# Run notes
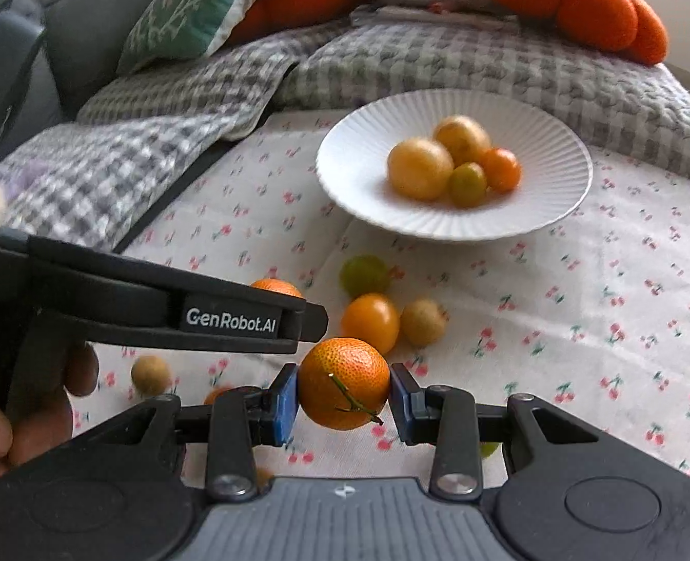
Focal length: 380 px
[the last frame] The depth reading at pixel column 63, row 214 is 288 mm.
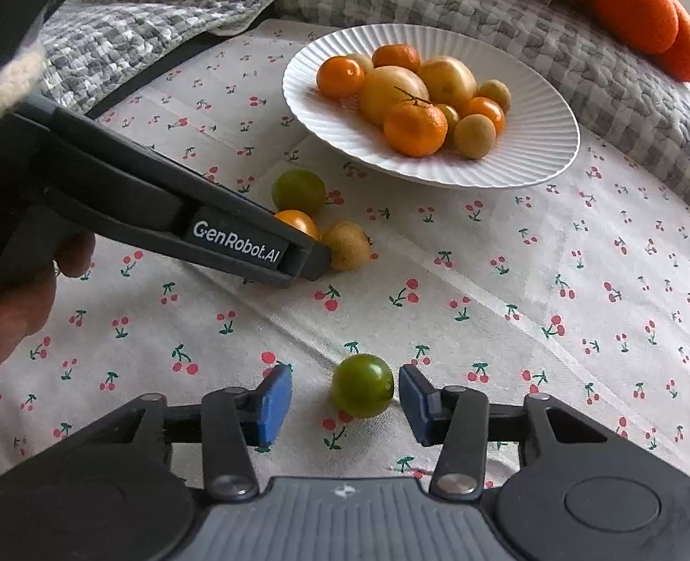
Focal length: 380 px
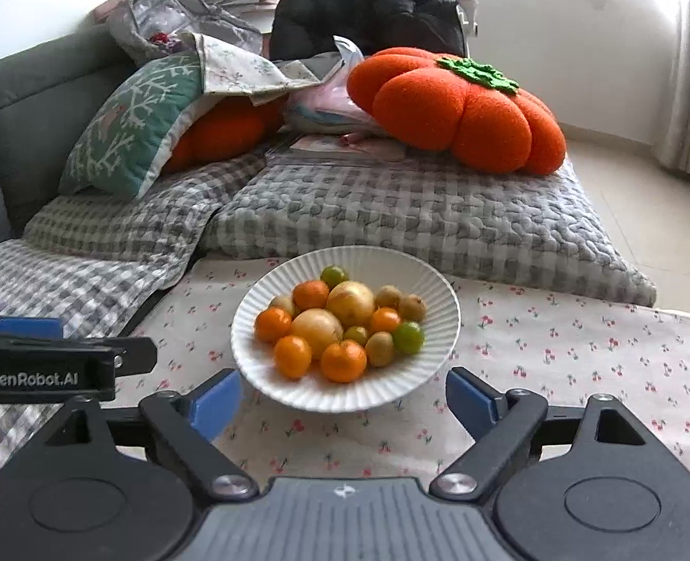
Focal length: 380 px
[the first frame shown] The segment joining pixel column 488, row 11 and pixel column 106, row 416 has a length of 674 mm.
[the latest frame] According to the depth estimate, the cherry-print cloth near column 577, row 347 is 336 mm from the camera.
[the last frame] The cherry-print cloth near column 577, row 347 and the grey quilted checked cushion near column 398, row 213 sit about 256 mm from each other.
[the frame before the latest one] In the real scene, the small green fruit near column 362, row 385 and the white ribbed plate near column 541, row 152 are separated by 185 mm, point to point.
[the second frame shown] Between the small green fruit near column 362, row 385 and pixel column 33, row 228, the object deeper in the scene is the small green fruit near column 362, row 385.
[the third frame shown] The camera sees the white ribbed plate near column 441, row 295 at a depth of 356 mm.
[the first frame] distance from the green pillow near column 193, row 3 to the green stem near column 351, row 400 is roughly 568 mm
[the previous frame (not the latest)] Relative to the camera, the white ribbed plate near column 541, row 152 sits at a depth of 214 mm.
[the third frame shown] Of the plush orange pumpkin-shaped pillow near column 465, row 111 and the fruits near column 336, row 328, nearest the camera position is the fruits.
